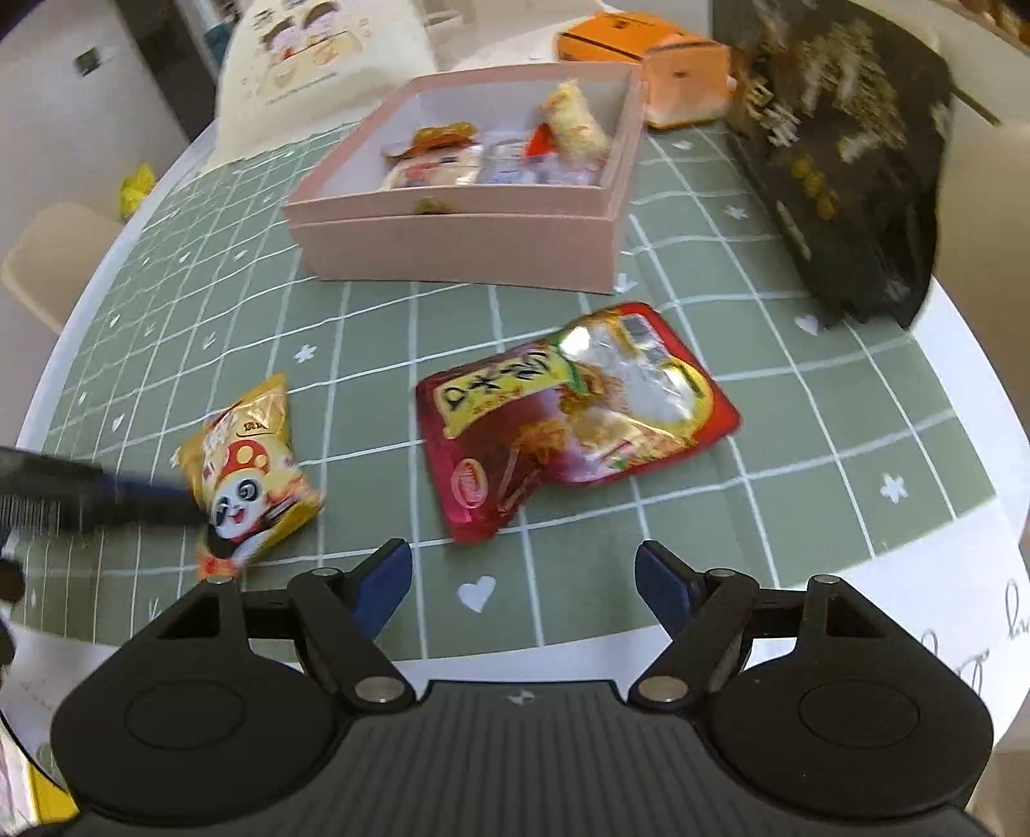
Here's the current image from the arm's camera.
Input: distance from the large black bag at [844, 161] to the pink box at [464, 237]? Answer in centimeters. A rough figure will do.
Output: 19 centimeters
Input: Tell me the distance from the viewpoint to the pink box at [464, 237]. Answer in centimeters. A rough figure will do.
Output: 22 centimeters
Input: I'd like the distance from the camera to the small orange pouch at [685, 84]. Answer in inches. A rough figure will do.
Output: 11 inches
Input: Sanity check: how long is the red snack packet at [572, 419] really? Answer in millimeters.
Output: 119 millimeters
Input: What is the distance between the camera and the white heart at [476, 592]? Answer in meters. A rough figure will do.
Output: 0.18 meters
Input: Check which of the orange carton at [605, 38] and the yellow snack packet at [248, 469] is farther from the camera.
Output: the orange carton
